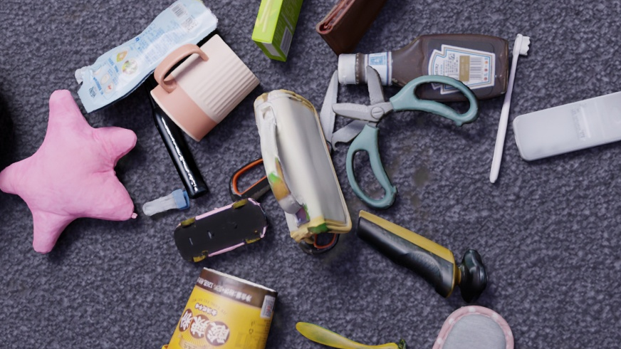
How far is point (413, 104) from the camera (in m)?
0.750
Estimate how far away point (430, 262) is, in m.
0.727
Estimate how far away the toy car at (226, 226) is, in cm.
79.3
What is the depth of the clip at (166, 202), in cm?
81.9
